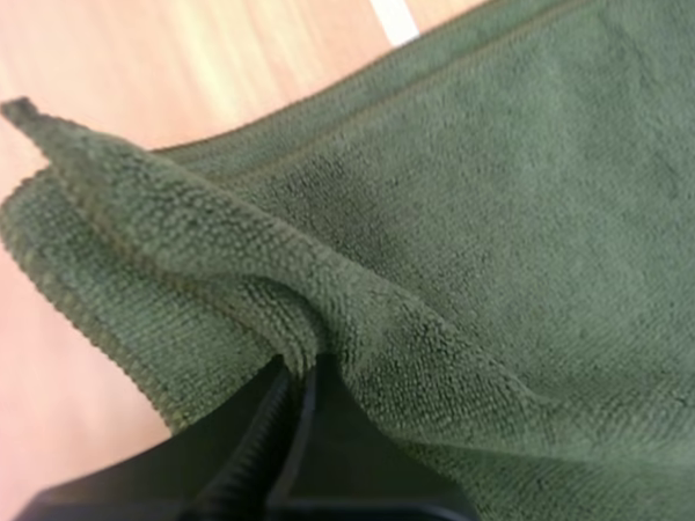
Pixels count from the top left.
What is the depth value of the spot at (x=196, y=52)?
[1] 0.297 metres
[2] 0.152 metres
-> 2
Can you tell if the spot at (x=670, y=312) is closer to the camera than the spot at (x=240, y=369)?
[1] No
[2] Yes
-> 1
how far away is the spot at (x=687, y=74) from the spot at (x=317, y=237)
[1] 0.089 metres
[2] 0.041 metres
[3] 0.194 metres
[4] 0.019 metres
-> 3
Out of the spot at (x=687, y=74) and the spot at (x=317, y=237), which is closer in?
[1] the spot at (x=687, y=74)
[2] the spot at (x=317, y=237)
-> 2
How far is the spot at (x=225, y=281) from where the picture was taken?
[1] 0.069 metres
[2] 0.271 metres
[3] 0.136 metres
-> 3
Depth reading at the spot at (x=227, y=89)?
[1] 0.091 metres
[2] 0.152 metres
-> 2
